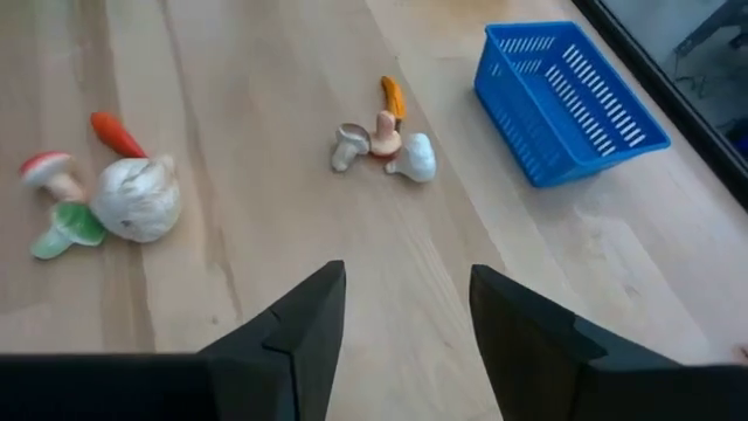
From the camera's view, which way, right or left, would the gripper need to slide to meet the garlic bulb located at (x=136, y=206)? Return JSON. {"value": "left"}
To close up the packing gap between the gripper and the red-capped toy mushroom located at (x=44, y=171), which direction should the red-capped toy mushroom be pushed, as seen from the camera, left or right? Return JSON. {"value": "right"}
